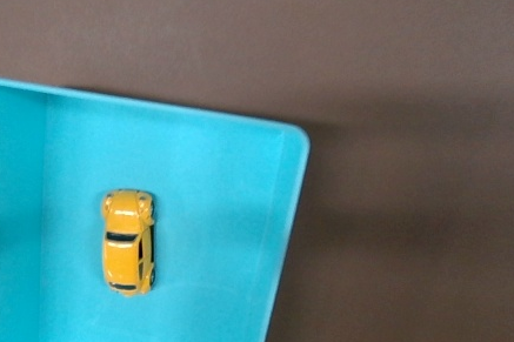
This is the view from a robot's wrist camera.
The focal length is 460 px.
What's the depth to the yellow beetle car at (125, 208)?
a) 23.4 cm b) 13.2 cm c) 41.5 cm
c
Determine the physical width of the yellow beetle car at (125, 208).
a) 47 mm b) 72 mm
a
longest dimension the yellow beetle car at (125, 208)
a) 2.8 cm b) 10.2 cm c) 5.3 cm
b
